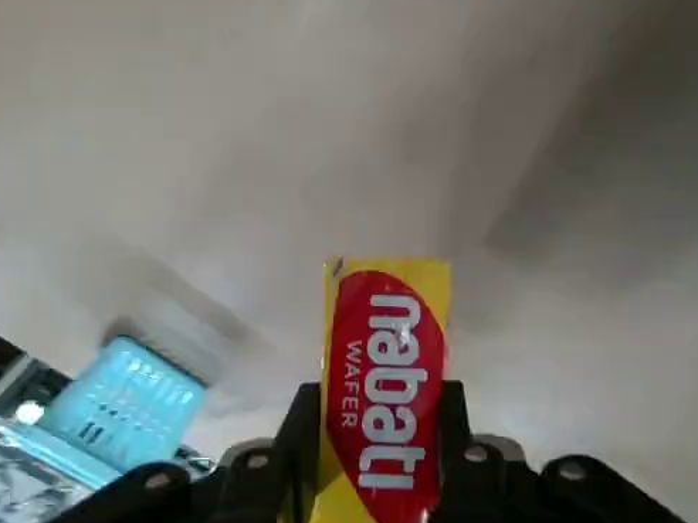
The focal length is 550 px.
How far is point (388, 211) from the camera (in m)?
0.368
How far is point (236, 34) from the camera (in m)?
0.304
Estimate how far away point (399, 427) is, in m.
0.135
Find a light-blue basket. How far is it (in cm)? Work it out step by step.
Location: (126, 411)
Edges: (76, 378), (182, 438)
Apparent span = √((182 - 76)² + (438 - 378)²) = 122 px
True span ≈ 17.4 cm
Depth = focal length × true span / apparent span = 550 × 17.4 / 122 = 78.4 cm
